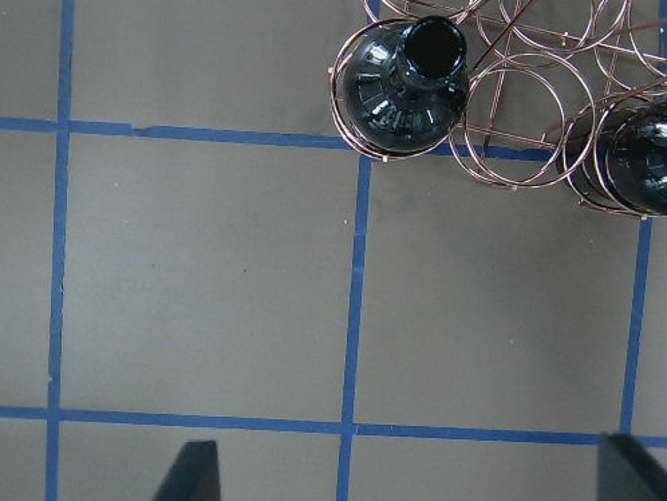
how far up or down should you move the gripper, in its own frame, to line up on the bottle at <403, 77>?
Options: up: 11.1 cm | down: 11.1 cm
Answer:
up: 11.1 cm
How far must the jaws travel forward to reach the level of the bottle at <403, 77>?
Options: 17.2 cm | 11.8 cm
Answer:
11.8 cm
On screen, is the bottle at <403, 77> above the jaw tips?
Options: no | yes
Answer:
yes
